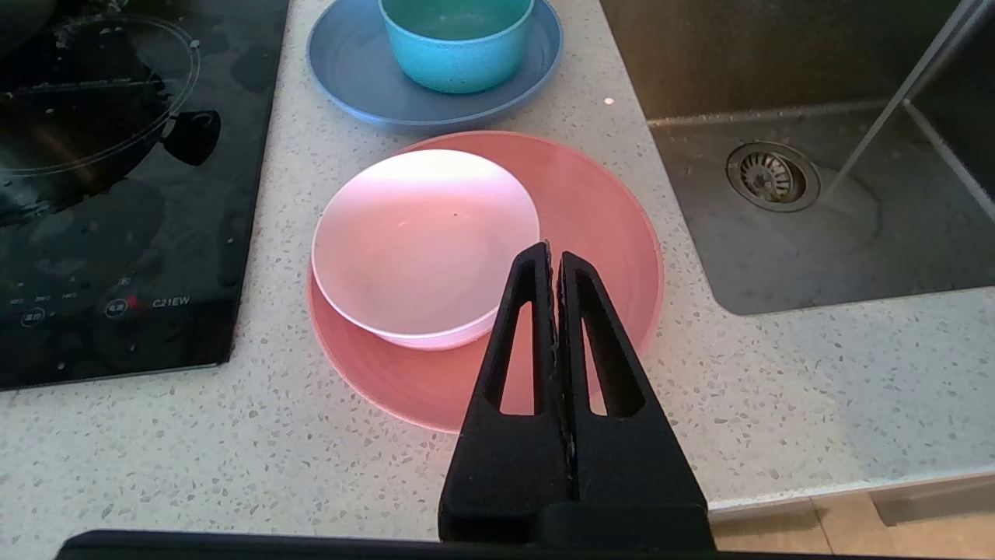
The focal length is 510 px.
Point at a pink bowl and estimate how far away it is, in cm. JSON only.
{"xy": [430, 220], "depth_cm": 30.5}
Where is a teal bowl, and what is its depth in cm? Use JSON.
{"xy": [471, 59], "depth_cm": 35.8}
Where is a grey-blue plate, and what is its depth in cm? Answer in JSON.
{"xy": [368, 86], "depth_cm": 39.4}
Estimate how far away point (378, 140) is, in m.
0.371
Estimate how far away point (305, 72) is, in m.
0.411
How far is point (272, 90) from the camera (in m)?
0.398
